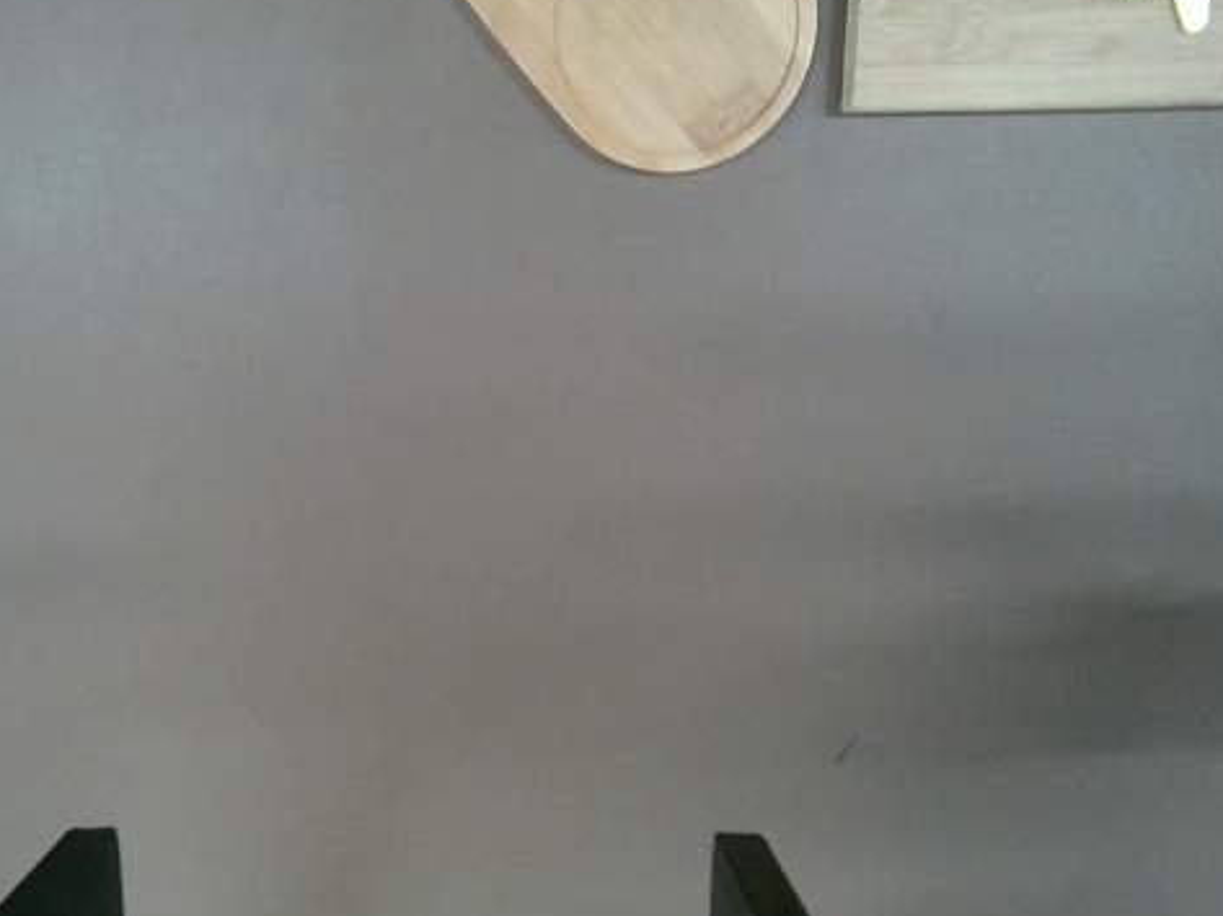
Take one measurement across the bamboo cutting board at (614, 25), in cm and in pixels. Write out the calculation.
Actual span ≈ 16.2 cm
Endpoints: (484, 25), (815, 25)
Span in pixels = 815 − 484 = 331 px
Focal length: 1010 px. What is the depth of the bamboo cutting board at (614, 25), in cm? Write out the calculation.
Distance = focal length × actual span / span in pixels = 1010 × 16.2 / 331 = 49.4 cm
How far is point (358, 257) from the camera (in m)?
0.530
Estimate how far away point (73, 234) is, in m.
0.530
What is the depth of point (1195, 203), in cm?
51.4
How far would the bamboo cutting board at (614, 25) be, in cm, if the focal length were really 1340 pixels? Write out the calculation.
Distance = focal length × actual span / span in pixels = 1340 × 16.2 / 331 = 65.6 cm
